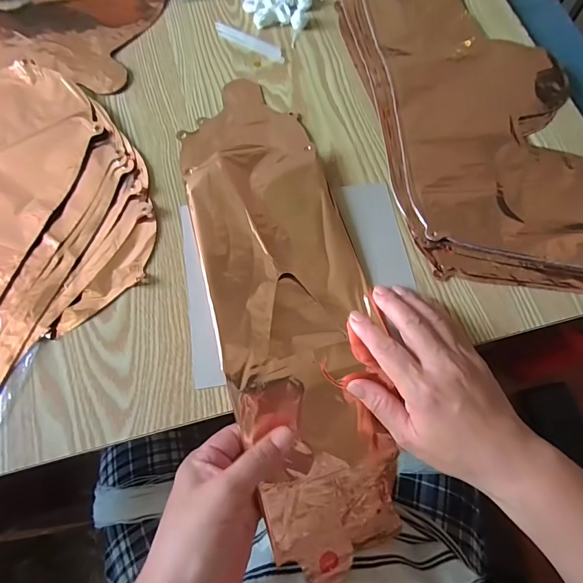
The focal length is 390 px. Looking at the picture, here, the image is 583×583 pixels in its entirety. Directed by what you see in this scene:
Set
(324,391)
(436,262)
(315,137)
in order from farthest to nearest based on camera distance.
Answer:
1. (315,137)
2. (436,262)
3. (324,391)

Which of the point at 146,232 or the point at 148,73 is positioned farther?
the point at 148,73

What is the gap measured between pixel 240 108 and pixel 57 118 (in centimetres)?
17.9

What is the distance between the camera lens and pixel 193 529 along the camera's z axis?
22.9 cm

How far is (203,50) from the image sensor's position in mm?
428

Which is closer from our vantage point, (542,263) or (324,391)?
(324,391)

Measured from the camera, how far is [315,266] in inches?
13.15

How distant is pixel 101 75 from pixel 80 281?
0.234 m

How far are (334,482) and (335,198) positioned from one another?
0.787ft

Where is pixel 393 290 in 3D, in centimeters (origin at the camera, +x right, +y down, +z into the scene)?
(8.5, -0.1, 32.5)

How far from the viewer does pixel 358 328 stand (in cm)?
30.9

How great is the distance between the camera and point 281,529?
0.289 m

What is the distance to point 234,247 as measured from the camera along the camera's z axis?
1.085 ft

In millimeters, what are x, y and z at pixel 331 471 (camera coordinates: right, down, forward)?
(30, 137, 296)

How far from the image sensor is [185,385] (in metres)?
0.299

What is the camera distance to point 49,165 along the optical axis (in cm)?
36.1

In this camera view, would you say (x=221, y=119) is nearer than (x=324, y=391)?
No

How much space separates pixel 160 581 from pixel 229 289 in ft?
0.629

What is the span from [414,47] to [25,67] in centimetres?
41.1

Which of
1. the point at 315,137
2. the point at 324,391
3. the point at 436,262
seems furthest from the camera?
the point at 315,137

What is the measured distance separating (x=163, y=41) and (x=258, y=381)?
1.272ft

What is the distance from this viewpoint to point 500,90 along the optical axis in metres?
0.418

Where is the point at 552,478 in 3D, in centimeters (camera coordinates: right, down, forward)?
(17.0, 12.2, 25.4)
